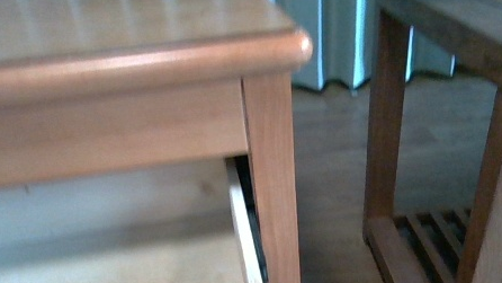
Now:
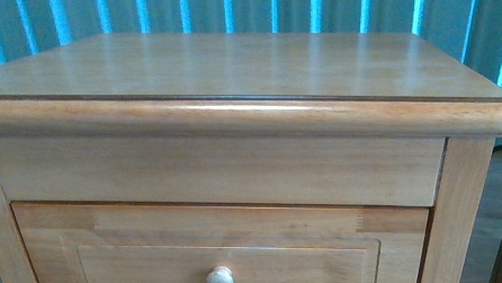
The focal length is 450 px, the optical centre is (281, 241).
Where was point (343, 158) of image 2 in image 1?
[141, 115]
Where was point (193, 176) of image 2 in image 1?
out of view
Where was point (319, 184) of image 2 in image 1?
[124, 146]
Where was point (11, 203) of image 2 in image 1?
out of view
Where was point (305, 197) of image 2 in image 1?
[115, 163]
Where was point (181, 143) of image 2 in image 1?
out of view
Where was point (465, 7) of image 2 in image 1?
out of view
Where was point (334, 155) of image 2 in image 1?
[130, 113]
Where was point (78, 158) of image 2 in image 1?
out of view
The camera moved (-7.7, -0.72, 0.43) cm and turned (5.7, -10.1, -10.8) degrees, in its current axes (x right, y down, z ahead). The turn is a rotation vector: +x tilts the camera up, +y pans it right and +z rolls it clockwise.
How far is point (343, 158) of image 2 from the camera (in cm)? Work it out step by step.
Match in image 1: (141, 115)
Lens distortion: small
Without the rotation = (141, 115) rotated by (-5.7, 10.1, 10.8) degrees = (246, 150)
Parallax in x = 246 − 343 = -97 px
Pixels from centre = 246 − 281 = -35 px
Depth = (focal length × move right − pixels from centre × move ahead) / parallax = (450 × (-7.7) − (-35) × 0.43) / (-97) = (-3465 − (-15.05)) / (-97) = -3449.95 / (-97) = 35.6 cm
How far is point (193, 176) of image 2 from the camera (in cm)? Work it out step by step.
Match in image 1: out of view, so can't triangulate
Depth ≈ 36.7 cm
